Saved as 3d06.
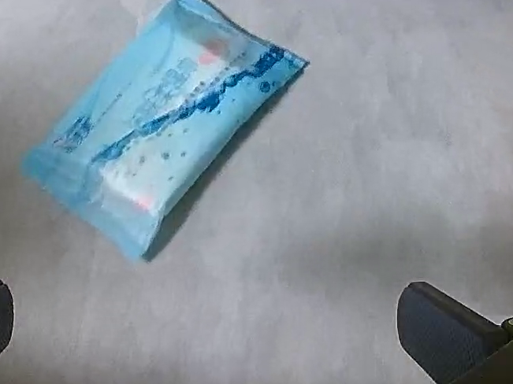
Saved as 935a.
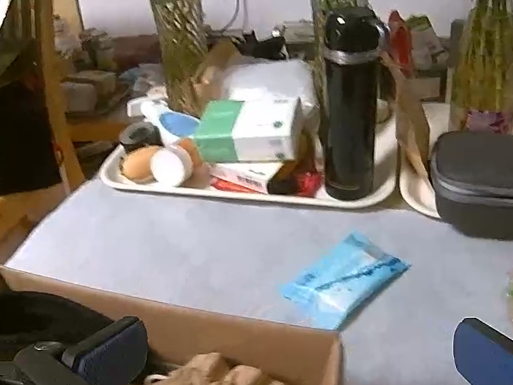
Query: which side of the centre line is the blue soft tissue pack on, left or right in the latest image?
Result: right
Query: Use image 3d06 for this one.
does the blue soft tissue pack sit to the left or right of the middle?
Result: left
